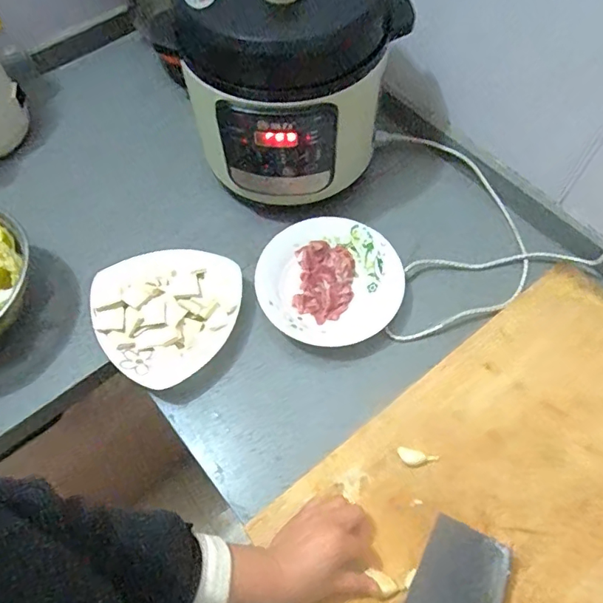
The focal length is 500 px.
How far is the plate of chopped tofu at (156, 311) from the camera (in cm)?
67.1
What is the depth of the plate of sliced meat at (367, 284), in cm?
69.3
